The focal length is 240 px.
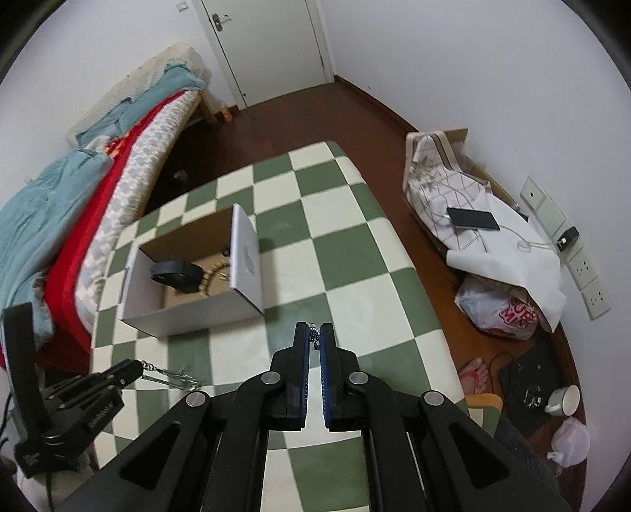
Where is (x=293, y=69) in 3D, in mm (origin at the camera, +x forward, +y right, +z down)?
(1608, -182, -1741)

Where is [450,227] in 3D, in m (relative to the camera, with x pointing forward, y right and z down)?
(0.566, 0.362, -0.107)

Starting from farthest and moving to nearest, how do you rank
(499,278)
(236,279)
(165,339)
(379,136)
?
(379,136) > (499,278) > (165,339) > (236,279)

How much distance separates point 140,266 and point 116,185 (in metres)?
0.584

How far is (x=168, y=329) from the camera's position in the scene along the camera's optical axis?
26.1 centimetres

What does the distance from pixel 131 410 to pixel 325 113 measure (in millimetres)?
1757

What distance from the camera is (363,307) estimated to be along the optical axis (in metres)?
0.251

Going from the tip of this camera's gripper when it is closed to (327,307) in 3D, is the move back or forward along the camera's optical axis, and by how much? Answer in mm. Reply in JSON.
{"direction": "forward", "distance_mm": 130}

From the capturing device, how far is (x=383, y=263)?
10.70 inches

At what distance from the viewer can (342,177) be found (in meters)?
0.362

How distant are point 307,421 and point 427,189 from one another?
0.641 meters

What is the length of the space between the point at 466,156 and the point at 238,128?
1607 millimetres

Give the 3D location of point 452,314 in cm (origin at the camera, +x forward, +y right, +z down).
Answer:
(62.4, 40.6, 13.6)

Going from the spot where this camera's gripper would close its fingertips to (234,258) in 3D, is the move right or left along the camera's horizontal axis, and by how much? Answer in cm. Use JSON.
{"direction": "left", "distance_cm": 7.8}

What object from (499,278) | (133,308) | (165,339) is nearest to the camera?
(133,308)

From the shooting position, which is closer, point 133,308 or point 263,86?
point 133,308

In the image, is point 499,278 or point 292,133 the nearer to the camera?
point 499,278

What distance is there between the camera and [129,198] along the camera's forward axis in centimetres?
57.0

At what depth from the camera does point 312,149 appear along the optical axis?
1.386 feet

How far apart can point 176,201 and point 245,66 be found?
1895 millimetres

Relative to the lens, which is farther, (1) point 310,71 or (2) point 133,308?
(1) point 310,71

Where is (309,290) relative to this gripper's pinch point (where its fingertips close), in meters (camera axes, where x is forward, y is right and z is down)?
(0.145, -0.006, -0.011)

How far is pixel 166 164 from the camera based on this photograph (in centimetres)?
160.3

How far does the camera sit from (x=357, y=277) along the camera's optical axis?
270mm

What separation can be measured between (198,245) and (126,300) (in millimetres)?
129

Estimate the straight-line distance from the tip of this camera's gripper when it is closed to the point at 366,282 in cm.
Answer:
14.8

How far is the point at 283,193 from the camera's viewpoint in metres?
0.368
